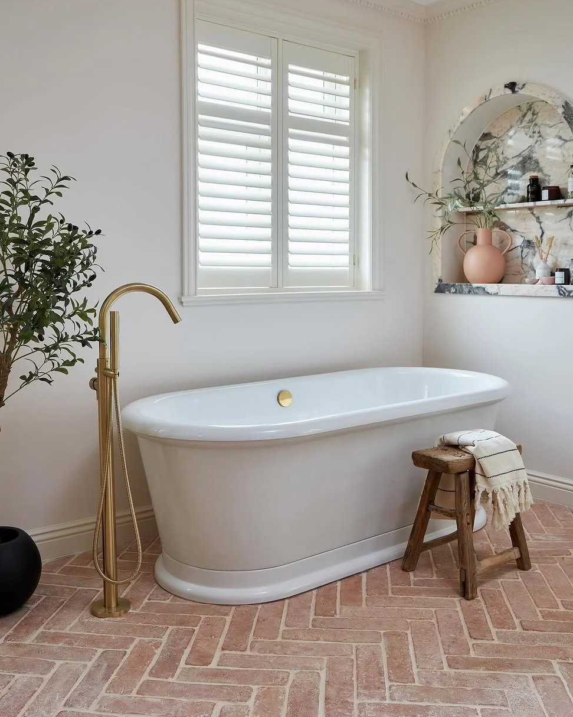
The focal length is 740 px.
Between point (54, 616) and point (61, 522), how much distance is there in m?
0.65

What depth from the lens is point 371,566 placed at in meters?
3.13

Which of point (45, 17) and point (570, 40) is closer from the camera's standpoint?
point (45, 17)

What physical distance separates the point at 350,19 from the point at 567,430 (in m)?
2.59

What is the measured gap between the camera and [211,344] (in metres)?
3.75

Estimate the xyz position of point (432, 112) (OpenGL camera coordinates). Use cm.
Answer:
(90, 151, -457)

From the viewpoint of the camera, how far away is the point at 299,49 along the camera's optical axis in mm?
4039

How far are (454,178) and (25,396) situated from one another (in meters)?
2.88

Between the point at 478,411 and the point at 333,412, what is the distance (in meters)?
0.81

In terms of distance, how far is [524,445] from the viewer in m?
4.18

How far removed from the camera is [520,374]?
4189 mm

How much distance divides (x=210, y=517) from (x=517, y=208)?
2.63 m

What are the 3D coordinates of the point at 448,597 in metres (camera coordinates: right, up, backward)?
(0.63, -0.93, -2.86)

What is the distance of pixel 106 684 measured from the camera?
2.25 metres

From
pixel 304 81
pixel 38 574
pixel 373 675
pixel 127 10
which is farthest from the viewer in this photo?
pixel 304 81

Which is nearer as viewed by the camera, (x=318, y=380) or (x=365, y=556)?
(x=365, y=556)

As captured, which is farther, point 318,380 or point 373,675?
point 318,380

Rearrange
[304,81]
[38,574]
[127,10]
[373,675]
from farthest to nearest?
[304,81] > [127,10] > [38,574] > [373,675]

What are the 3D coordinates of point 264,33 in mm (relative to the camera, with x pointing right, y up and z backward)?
(-116, 1682, -3858)

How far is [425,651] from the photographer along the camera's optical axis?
8.02 feet

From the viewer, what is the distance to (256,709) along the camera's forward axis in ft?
6.96

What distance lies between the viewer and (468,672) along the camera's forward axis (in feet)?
7.59

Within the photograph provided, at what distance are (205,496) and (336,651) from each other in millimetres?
726
